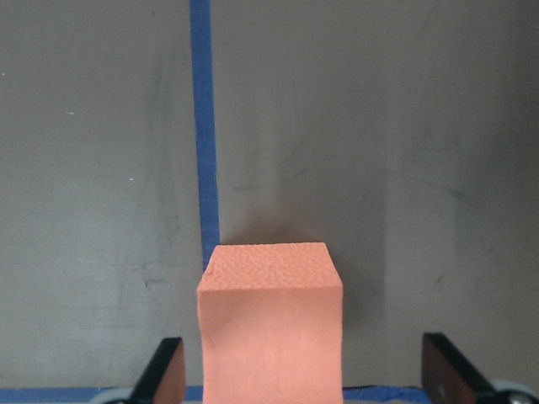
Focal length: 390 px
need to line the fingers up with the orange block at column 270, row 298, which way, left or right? Left.
